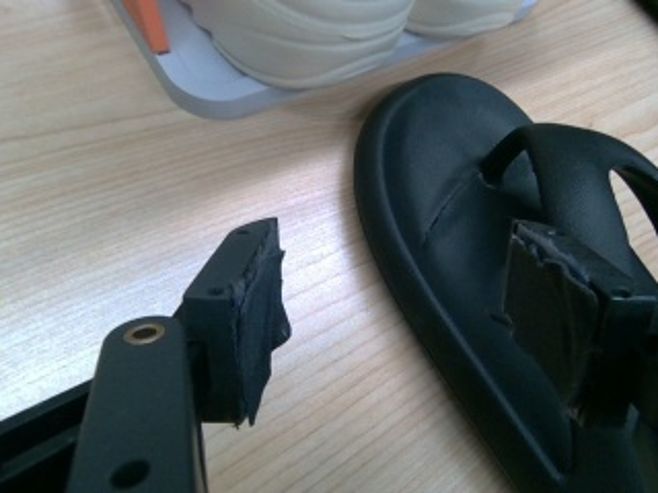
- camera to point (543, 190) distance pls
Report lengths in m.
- Approx. 0.155 m.
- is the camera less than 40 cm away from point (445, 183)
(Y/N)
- Y.
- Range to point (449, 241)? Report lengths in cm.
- Approx. 18.1 cm.
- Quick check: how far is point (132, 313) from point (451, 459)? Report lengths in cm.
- Approx. 12.7 cm.
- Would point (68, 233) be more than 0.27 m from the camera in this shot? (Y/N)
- N.
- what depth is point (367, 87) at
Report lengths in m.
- Approx. 0.223 m.
